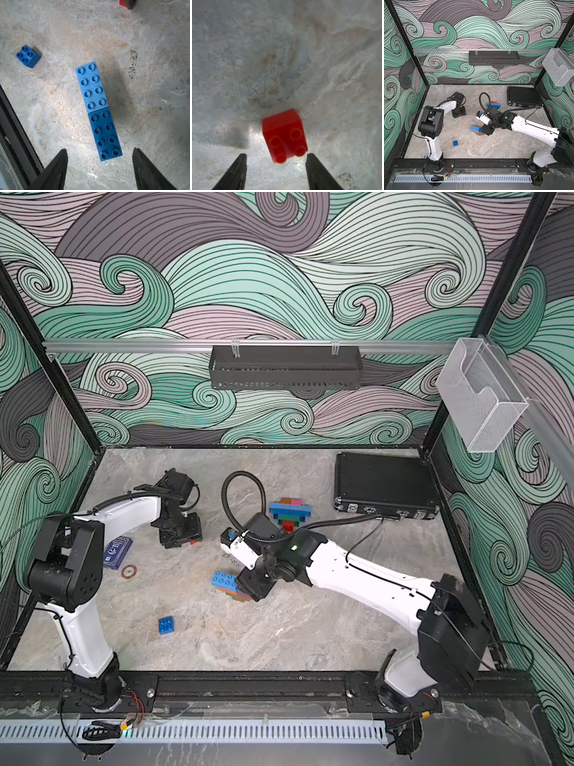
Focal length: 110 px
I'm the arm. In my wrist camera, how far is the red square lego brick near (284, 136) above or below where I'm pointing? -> Up 0.025 m.
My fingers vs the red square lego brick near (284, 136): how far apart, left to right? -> Right 0.006 m.
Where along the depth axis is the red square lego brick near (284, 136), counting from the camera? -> 0.083 m.
